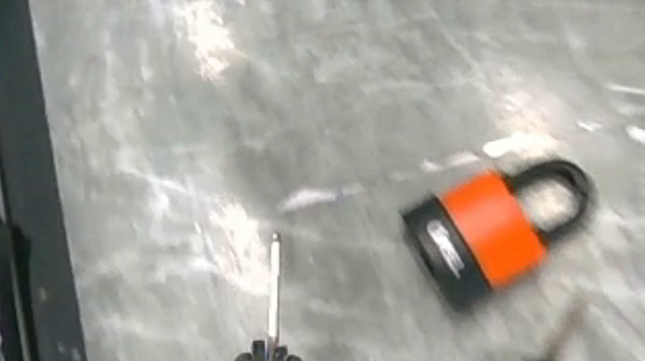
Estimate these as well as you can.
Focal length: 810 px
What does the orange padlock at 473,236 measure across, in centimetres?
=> 4.1 centimetres wide.
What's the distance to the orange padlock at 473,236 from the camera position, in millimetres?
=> It's about 313 millimetres away.
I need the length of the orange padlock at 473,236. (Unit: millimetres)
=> I make the orange padlock at 473,236 about 75 millimetres.
